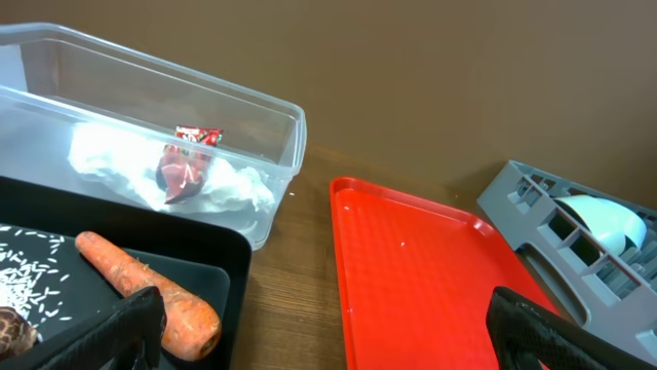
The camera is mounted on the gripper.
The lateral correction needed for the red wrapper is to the left.
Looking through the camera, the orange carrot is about 8 inches away.
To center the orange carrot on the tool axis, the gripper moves 3 inches to the left and 4 inches down.
